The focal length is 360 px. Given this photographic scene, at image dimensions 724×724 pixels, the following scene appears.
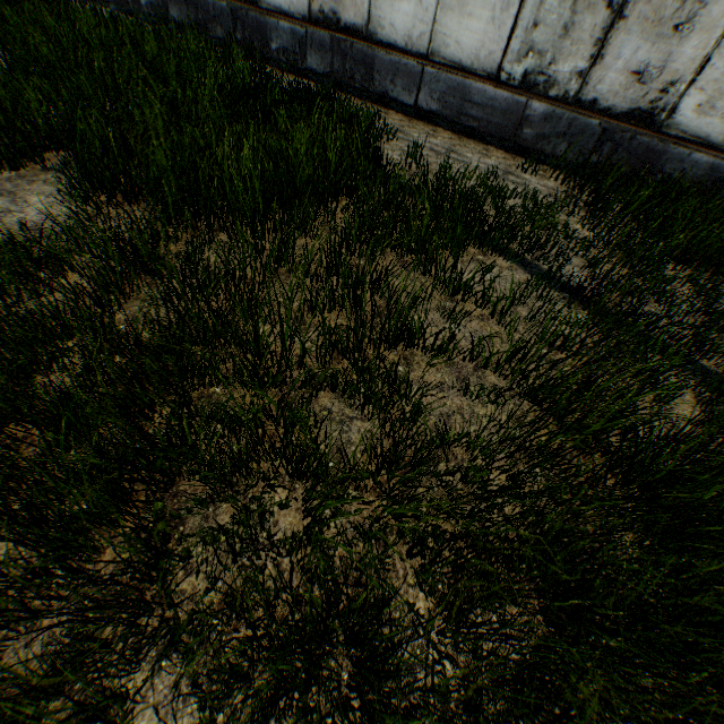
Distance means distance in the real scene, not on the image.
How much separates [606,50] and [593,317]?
4303mm

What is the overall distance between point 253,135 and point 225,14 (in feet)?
17.6

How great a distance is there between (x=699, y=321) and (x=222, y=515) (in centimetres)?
465

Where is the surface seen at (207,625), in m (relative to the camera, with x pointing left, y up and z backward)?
(0.70, -1.19, -1.64)

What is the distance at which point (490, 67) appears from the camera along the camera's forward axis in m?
5.66

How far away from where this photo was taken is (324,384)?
2.78m

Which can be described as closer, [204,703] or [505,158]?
[204,703]

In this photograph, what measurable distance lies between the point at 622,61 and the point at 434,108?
2717mm

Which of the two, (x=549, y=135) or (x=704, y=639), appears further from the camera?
(x=549, y=135)

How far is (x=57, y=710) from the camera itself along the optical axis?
133 centimetres

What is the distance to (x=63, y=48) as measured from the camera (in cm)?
552

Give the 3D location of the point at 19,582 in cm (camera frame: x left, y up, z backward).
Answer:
(135, -87, -143)

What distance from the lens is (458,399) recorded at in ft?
9.36

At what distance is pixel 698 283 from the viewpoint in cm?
415

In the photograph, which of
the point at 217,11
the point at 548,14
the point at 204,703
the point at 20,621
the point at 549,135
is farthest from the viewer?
the point at 217,11

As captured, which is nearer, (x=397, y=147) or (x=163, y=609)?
(x=163, y=609)

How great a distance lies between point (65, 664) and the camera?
60.9 inches

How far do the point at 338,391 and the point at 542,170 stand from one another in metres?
5.64

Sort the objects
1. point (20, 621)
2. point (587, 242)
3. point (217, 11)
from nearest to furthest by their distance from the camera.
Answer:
point (20, 621)
point (587, 242)
point (217, 11)

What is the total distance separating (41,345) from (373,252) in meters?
2.82

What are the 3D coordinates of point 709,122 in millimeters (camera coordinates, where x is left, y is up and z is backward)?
(-4640, 3191, -4828)

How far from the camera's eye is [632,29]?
467 cm

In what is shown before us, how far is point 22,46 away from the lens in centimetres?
554
